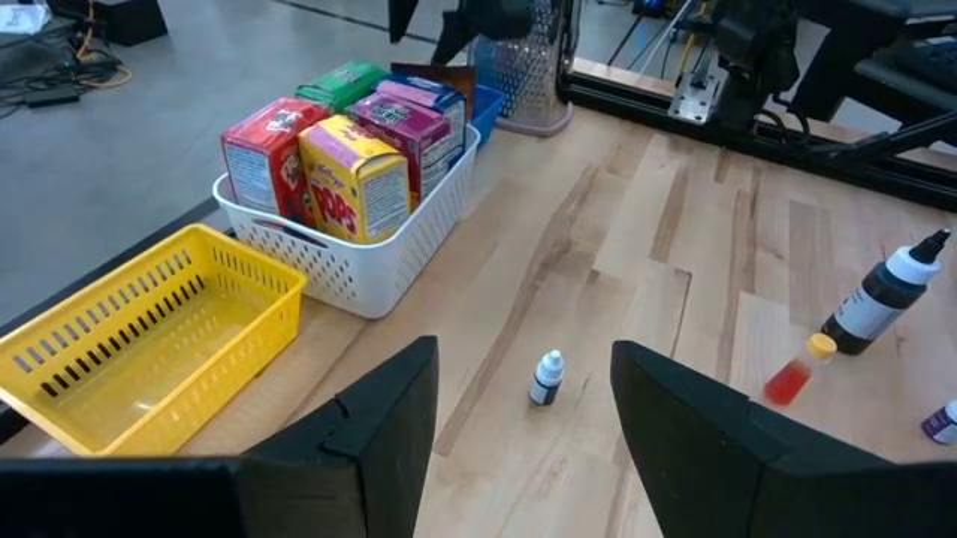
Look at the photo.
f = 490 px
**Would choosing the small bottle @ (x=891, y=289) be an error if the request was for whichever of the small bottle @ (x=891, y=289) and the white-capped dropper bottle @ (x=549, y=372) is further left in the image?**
yes

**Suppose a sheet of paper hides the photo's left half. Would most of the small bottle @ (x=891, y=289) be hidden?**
no

